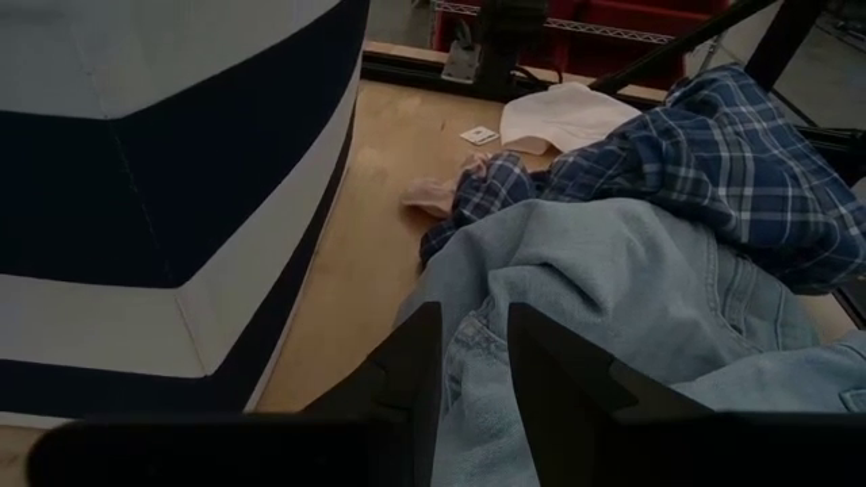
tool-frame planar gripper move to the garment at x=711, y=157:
19.1 centimeters right and 0.9 centimeters up
